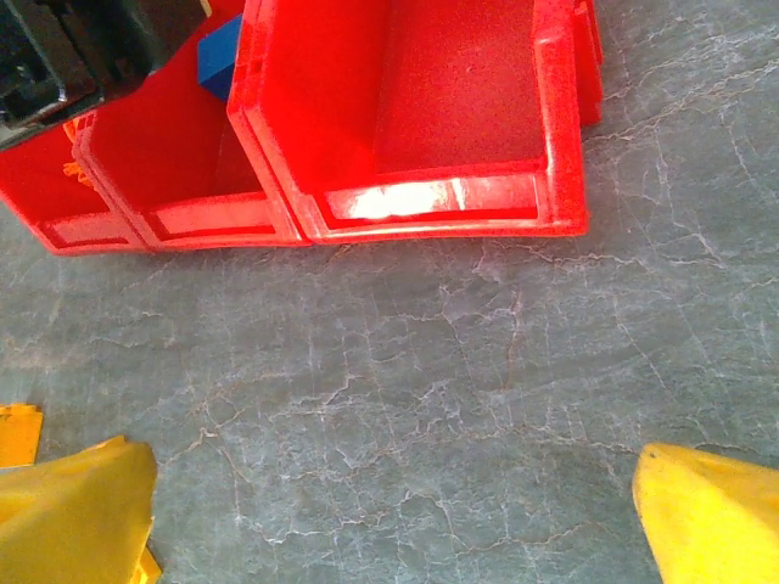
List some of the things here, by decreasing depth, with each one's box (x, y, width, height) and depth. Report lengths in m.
- orange plastic piece: [0, 404, 44, 64]; 0.350 m
- red plastic bin: [0, 129, 146, 126]; 0.339 m
- blue block: [197, 16, 45, 86]; 0.278 m
- red plastic bin: [74, 0, 233, 251]; 0.277 m
- red plastic bin: [228, 0, 375, 243]; 0.245 m

